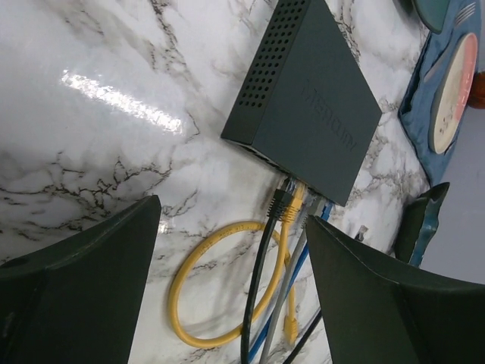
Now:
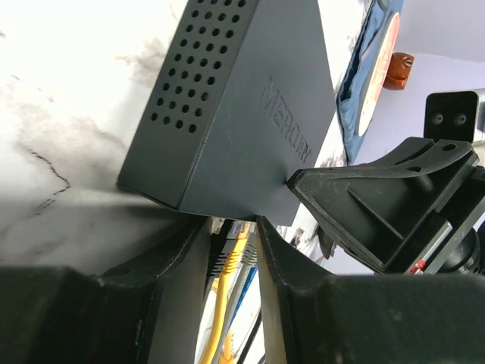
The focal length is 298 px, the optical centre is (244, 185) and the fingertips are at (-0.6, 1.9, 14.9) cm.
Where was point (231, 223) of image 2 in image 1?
[288, 182]
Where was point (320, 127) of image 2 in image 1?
[365, 127]
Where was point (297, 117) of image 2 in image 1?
[337, 113]
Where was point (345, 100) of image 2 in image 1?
[406, 113]
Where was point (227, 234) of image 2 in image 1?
[286, 189]
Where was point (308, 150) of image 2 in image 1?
[353, 142]
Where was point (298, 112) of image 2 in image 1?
[338, 109]
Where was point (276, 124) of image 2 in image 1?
[317, 113]
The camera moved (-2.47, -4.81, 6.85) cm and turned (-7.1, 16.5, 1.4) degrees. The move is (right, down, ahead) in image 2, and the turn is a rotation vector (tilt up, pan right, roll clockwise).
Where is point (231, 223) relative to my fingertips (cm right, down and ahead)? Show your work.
In image 1: (288, 182)
Lens distortion: small
Corrected for the turn = (288, 182) rotated by (7.1, -16.5, -1.4) degrees = (201, 145)
Shift in y = 145 - 223 = -78 px
Pixels from centre = 145 - 185 = -40 px
Depth = (focal length · move down - pixels from centre · move ahead) / shift = (298 · (-4.81) - (-40) · 6.85) / (-78) = (-1433.38 - (-274)) / (-78) = -1159.38 / (-78) = 14.9 cm
Right of the camera = (x - centre x) · depth / focal length = (231 - 244) · 14.9 / 298 = -0.7 cm
Down from the camera = (y - centre y) · depth / focal length = (223 - 185) · 14.9 / 298 = 1.9 cm
From the fingertips = (right, down, depth) - fingertips = (-0.7, 1.9, 14.9) - (-0.6, 1.9, 14.9) = (-0.1, 0.0, 0.0) cm
Would closing now pinch that exact spot? yes
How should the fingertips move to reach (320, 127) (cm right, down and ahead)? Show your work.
In image 1: (365, 127)
Lens distortion: small
Corrected for the turn = (365, 127) rotated by (7.1, -16.5, -1.4) degrees = (274, 91)
Shift in x = 274 - 320 = -46 px
Pixels from centre = 274 - 244 = 30 px
Depth = (focal length · move right - pixels from centre · move ahead) / shift = (298 · (-2.47) - 30 · 6.85) / (-46) = (-736.06 - 205.5) / (-46) = -941.56 / (-46) = 20.5 cm
Right of the camera = (x - centre x) · depth / focal length = (320 - 244) · 20.5 / 298 = 5.2 cm
Down from the camera = (y - centre y) · depth / focal length = (127 - 185) · 20.5 / 298 = -4.0 cm
From the fingertips = (right, down, depth) - fingertips = (5.2, -4.0, 20.5) - (-0.6, 1.9, 14.9) = (5.8, -5.9, 5.6) cm
Would closing now pinch that exact spot? no
